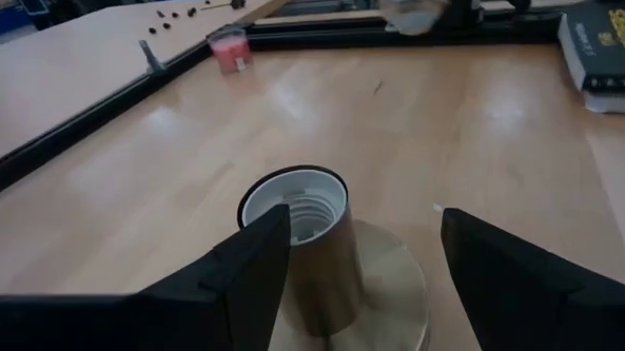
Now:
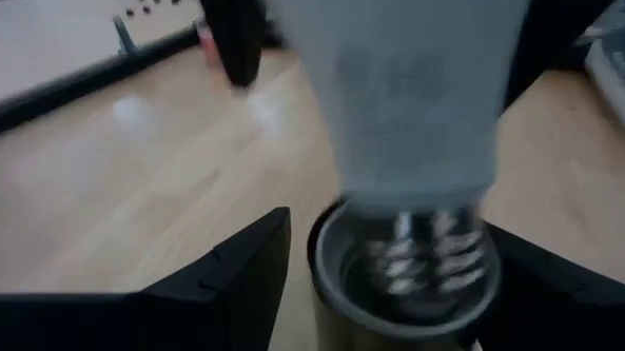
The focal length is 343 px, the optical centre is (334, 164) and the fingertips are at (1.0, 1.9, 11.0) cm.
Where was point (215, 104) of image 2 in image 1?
[231, 106]
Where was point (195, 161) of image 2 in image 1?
[214, 156]
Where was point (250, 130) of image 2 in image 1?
[260, 125]
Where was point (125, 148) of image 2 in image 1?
[158, 151]
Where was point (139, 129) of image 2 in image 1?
[167, 135]
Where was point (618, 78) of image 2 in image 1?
[574, 49]
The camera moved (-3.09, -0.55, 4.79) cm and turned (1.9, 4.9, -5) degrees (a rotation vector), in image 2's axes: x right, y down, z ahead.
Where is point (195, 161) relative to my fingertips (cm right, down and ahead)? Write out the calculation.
In image 1: (214, 156)
Lens distortion: small
Without the rotation = (214, 156) rotated by (-1.9, -4.9, 5) degrees = (181, 155)
Shift in x = 181 - 195 = -14 px
Pixels from centre = 181 - 334 = -153 px
Depth = (focal length * move right - pixels from centre * move ahead) / shift = (343 * (-3.09) - (-153) * 4.79) / (-14) = (-1059.87 - (-732.87)) / (-14) = -327 / (-14) = 23.4 cm
Right of the camera = (x - centre x) * depth / focal length = (195 - 334) * 23.4 / 343 = -9.5 cm
Down from the camera = (y - centre y) * depth / focal length = (161 - 164) * 23.4 / 343 = -0.2 cm
From the fingertips = (right, down, depth) - fingertips = (-9.5, -0.2, 23.4) - (1.0, 1.9, 11.0) = (-10.5, -2.1, 12.4) cm
Between the fingers? no
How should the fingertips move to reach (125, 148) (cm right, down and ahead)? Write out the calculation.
In image 1: (158, 151)
Lens distortion: small
Without the rotation = (158, 151) rotated by (-1.9, -4.9, 5) degrees = (121, 145)
Shift in x = 121 - 125 = -4 px, too small to triangulate
Depth by eye: about 25.3 cm
Right of the camera: about -15.6 cm
Down from the camera: about -1.2 cm
From the fingertips = (right, down, depth) - fingertips = (-15.6, -1.2, 25.3) - (1.0, 1.9, 11.0) = (-16.6, -3.1, 14.3) cm
Between the fingers? no
